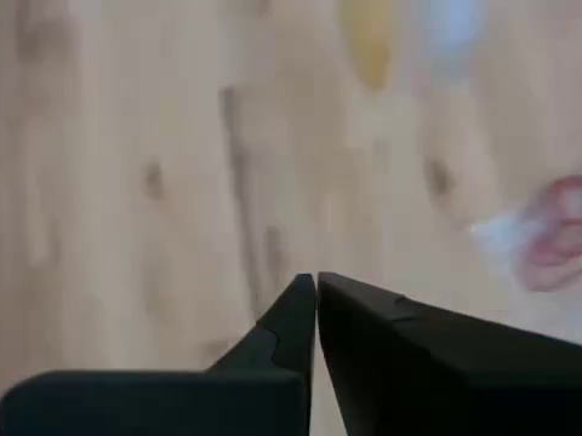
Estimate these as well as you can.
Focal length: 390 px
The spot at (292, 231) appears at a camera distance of 10.3 inches.
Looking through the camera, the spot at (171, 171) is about 10.4 inches away.
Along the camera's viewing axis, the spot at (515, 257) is 10.7 inches out.
